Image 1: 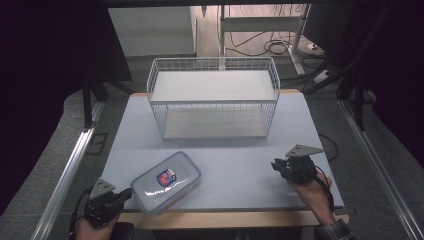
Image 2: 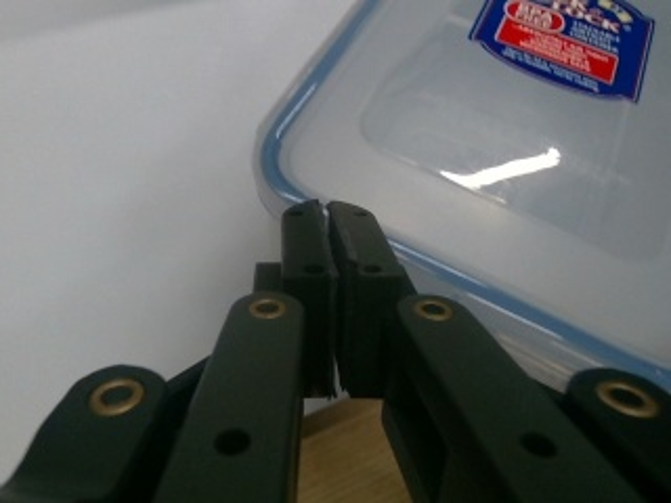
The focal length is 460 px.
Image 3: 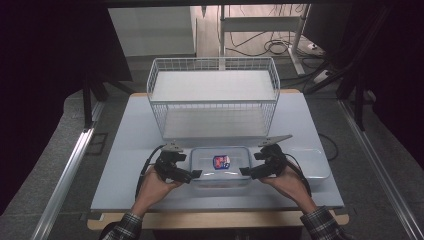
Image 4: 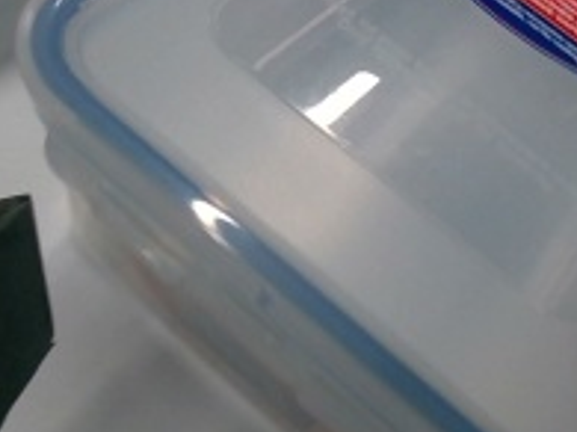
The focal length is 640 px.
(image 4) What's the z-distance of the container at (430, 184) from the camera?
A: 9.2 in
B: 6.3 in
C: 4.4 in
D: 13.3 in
C: 4.4 in
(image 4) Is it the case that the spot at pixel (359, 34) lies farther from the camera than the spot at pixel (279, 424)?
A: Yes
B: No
B: No
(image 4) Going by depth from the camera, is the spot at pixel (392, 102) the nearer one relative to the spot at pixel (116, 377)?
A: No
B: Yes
B: Yes
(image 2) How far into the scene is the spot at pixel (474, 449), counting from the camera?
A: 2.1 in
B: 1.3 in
A: 2.1 in
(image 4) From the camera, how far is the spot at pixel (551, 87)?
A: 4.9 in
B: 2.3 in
A: 4.9 in
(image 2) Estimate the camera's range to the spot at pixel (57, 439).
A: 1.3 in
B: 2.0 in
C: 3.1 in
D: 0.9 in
B: 2.0 in
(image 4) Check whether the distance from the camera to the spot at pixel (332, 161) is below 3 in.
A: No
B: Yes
A: No
